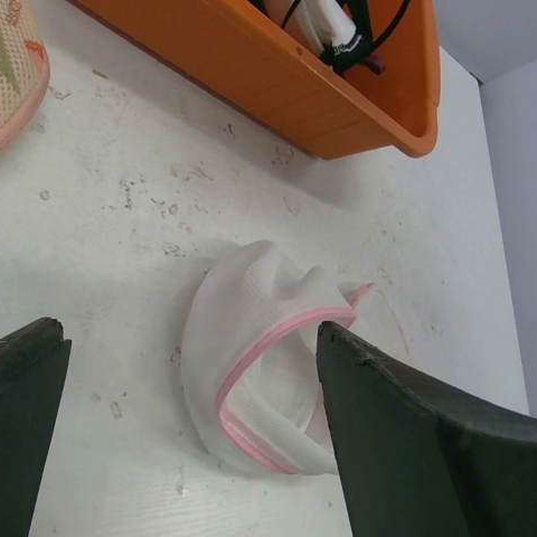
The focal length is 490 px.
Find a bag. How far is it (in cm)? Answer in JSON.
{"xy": [262, 304], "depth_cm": 25.3}
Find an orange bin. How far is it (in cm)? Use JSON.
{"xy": [338, 116], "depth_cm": 39.9}
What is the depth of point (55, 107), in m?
0.326
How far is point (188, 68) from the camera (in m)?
0.388
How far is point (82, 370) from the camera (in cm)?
30.0
